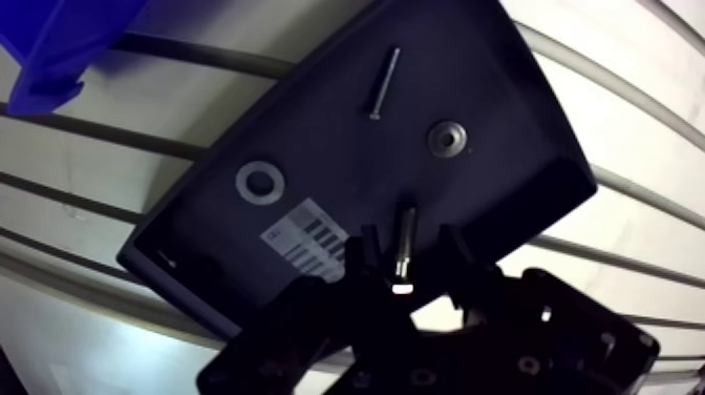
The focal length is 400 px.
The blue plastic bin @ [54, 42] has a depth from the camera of 9 centimetres.
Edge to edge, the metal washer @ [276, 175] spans 2 centimetres.
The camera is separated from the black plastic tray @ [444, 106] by 17 centimetres.
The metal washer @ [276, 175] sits 18 centimetres from the camera.
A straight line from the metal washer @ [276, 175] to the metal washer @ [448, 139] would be 8 centimetres long.
